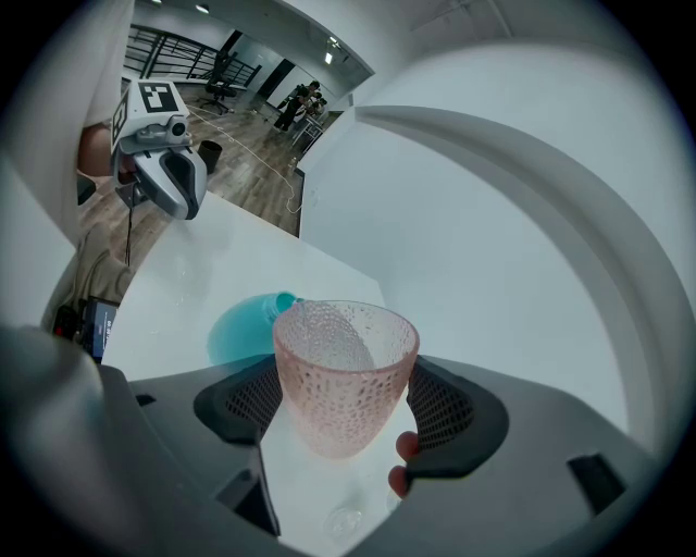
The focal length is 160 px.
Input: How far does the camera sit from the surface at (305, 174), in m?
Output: Looks like 2.716 m.
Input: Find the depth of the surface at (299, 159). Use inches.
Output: About 123.3 in from the camera.
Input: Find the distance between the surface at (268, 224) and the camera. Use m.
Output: The depth is 0.363 m.
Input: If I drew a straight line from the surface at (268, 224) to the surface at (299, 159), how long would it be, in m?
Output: Roughly 3.793 m.
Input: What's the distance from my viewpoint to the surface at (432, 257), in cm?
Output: Roughly 57.5 cm from the viewpoint.
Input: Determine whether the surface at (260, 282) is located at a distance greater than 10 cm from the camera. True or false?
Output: true
